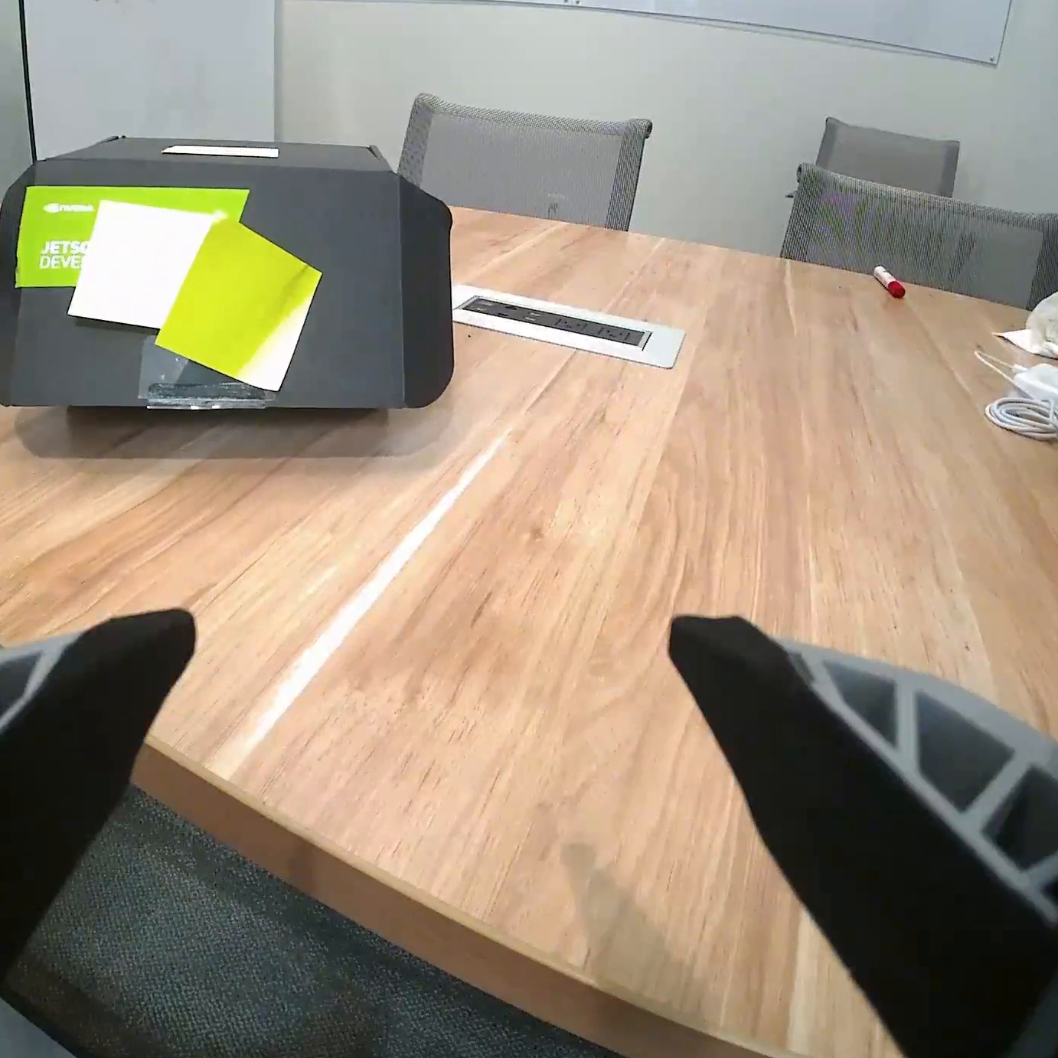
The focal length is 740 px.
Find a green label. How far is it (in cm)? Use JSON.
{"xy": [54, 226], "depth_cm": 42.7}
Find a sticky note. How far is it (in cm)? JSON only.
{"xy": [238, 316], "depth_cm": 44.0}
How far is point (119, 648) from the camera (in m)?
0.094
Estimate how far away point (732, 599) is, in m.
0.358
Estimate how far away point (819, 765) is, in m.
0.075
